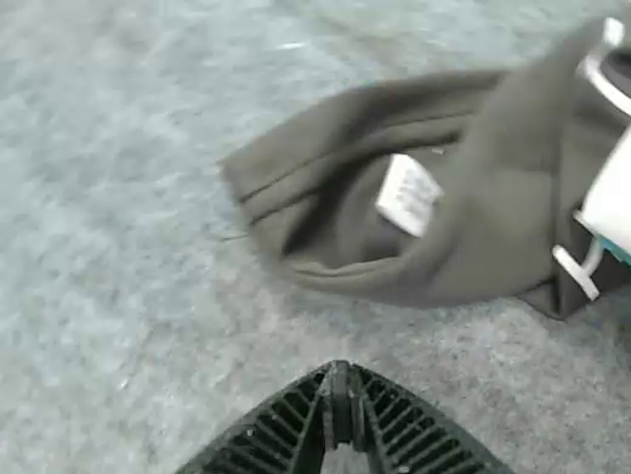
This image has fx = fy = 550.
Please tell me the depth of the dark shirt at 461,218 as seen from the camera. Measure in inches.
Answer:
approx. 5.2 in
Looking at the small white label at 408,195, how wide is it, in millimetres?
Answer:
approx. 13 mm
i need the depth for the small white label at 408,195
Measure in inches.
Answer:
approx. 4.9 in
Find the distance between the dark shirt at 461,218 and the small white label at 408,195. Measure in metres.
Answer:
approx. 0.015 m
